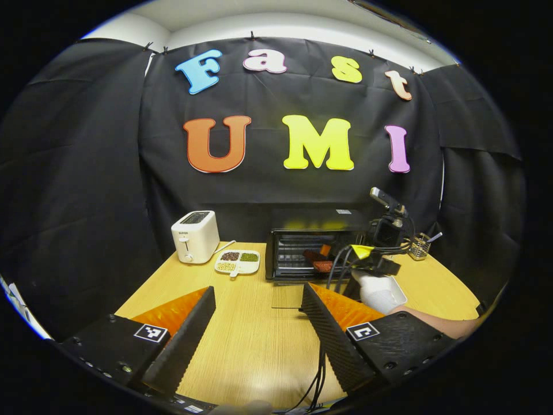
Tell which is farther away: the table @ (250, 339) or the food @ (321, 264).
food

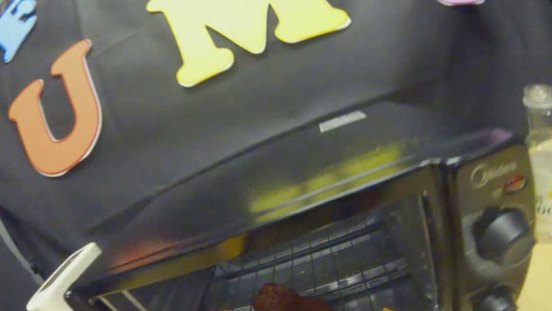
Tell which is farther away: the spot at (503, 155) or the spot at (274, 98).
spot at (274, 98)

